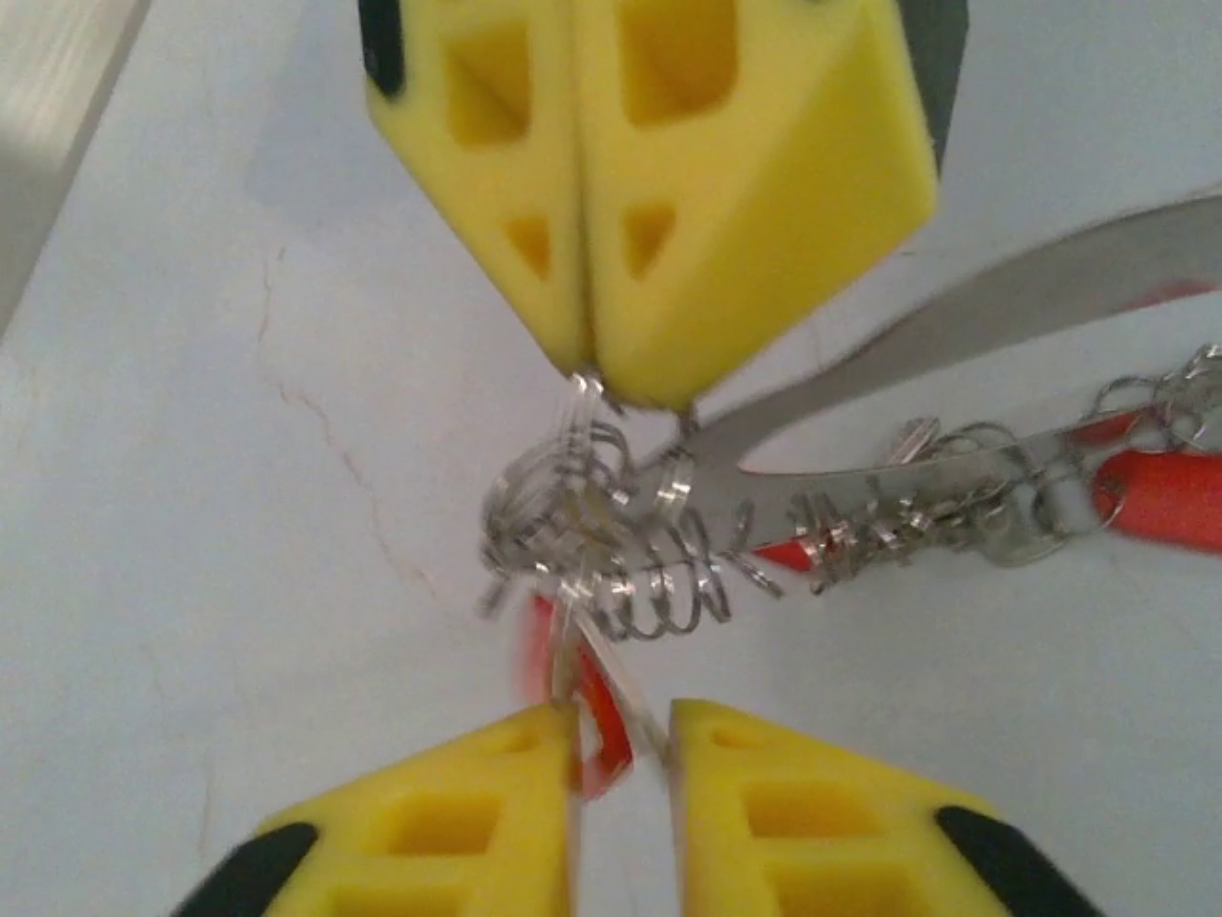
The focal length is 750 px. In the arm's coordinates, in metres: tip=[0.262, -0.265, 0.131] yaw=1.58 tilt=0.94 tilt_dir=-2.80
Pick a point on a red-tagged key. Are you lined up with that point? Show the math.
Red-tagged key: pixel (1165, 497)
Going straight down, the gripper lands at: (813, 760)
Gap right in the picture ≈ 0.088 m
Gap up in the picture ≈ 0.053 m
Picture right, in the arm's axes = (cos(yaw), sin(yaw)) = (cos(1.58), sin(1.58)) = (-0.009, 1.000)
Picture up, in the arm's axes = (-sin(yaw), cos(yaw)) = (-1.000, -0.009)
Move = gap right × picture right + gap up × picture up = 0.088 × (-0.009, 1.000) + 0.053 × (-1.000, -0.009) = (-0.054, 0.088) m
Goal = tip + move = (0.262, -0.265) + (-0.054, 0.088) = (0.208, -0.177) m
Distance to move = √((-0.054)² + 0.088²) = 0.103 m
Lined up (within 0.02 m)? 0.103 ≥ 0.02, so no
